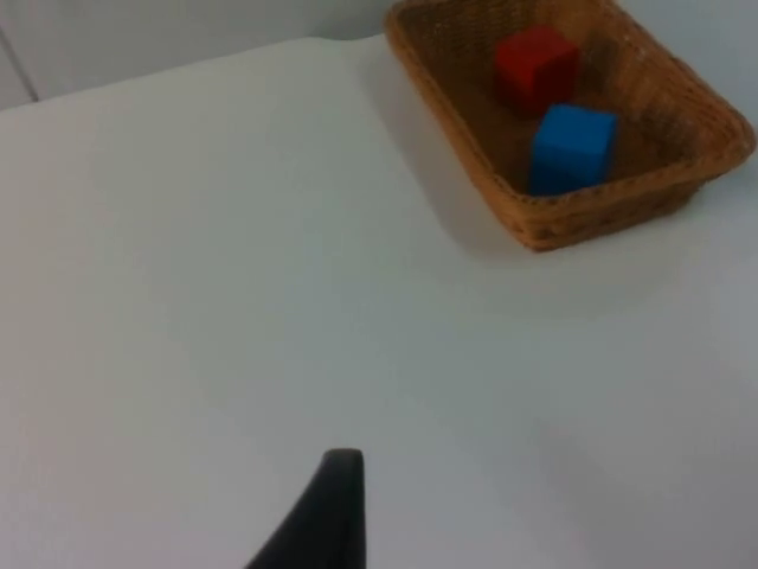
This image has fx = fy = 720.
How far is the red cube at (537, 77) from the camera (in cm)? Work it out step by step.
True span ≈ 7.3 cm
Edges: (537, 26), (537, 115)
Span in pixels = 115 - 26 = 89 px
Distance = focal length · true span / span in pixels = 720 · 7.3 / 89 = 59.1 cm
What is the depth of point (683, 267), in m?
0.52
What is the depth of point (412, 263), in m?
0.54
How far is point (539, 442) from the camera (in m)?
0.44
